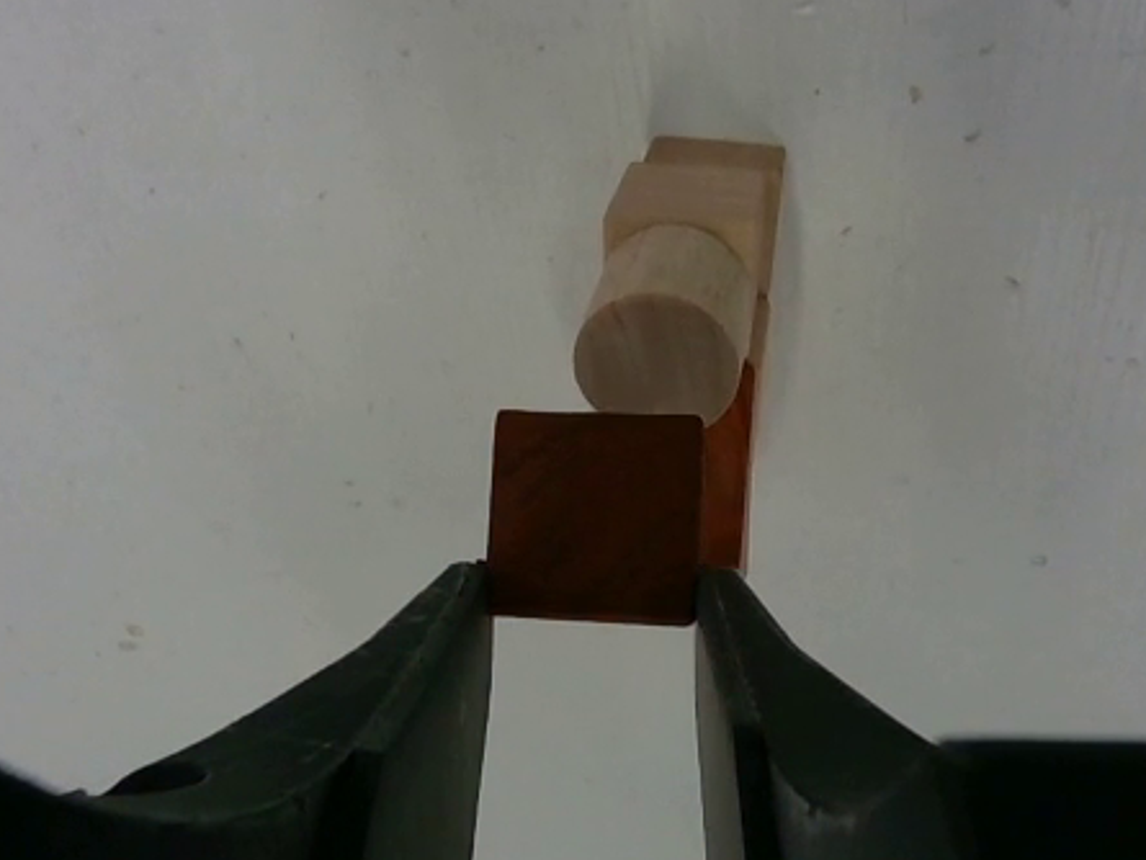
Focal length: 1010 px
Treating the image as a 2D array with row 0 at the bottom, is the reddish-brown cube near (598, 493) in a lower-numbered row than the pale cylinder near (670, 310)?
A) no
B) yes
B
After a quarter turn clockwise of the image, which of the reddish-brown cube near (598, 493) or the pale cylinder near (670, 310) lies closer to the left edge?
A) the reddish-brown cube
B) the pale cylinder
A
